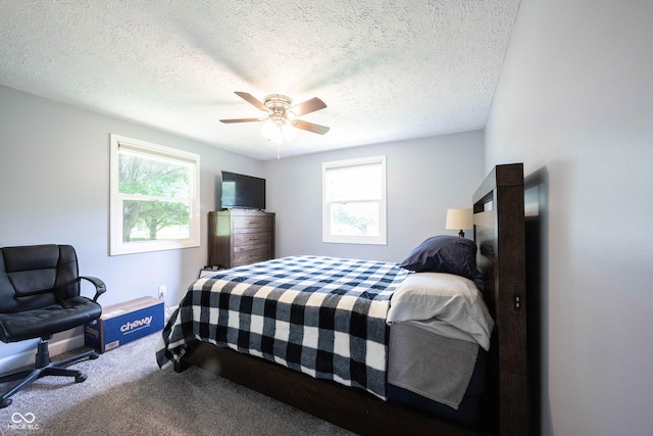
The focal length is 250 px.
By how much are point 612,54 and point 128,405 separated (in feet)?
9.17

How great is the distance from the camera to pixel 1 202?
2.11 metres

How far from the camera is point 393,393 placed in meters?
1.31

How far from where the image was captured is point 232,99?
2.38 meters

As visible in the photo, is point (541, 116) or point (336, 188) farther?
point (336, 188)

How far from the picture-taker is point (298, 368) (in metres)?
1.53

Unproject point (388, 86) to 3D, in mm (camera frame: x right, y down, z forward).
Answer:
(531, -1133, 2162)

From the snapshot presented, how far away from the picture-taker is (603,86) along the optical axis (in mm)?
630

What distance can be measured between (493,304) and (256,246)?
11.4ft

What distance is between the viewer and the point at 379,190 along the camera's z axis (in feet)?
12.5

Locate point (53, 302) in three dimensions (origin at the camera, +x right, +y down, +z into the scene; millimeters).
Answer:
(-2386, 740, 2195)

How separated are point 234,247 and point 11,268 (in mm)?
2011

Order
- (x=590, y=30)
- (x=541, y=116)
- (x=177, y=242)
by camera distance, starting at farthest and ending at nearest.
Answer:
(x=177, y=242) → (x=541, y=116) → (x=590, y=30)

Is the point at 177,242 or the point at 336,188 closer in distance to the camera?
the point at 177,242

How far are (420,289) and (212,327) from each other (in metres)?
1.48

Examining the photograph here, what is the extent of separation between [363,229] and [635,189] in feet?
11.2

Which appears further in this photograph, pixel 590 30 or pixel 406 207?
pixel 406 207

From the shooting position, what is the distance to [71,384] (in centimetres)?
189

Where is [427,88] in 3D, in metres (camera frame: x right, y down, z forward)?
(0.88, -1.14, 2.20)

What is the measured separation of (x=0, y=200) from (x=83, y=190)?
0.55 metres

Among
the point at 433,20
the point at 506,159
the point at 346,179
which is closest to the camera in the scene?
the point at 433,20

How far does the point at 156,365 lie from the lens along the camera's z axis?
2174 mm

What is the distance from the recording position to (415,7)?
53.7 inches
